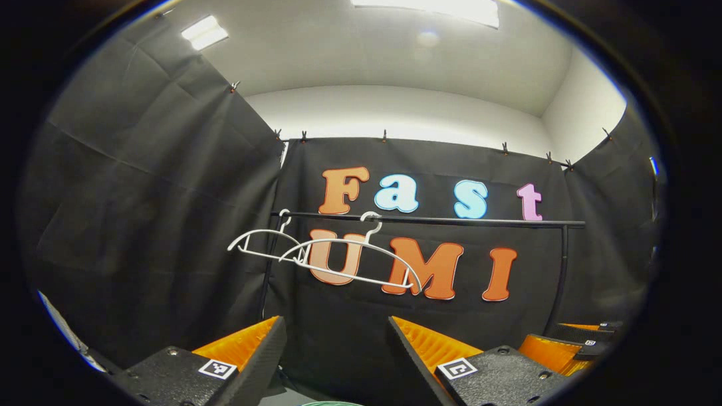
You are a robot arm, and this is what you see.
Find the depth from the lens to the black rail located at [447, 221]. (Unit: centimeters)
46.4 cm
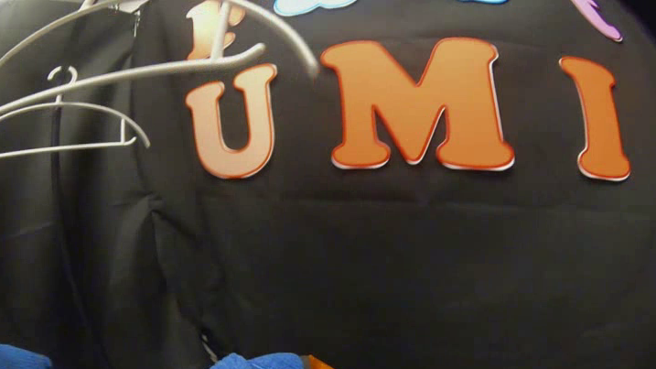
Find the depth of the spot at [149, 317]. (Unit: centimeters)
76.8 cm
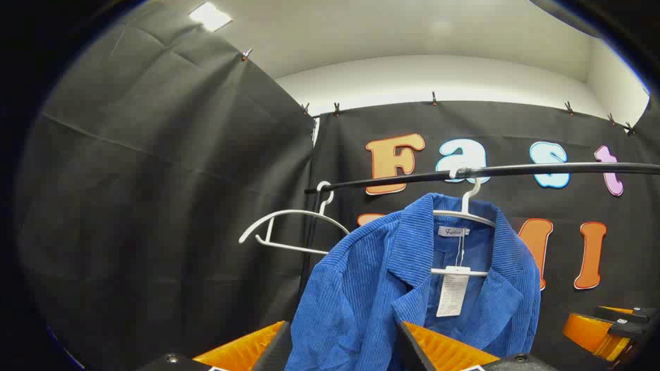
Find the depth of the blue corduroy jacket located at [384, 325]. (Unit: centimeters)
21.9 cm
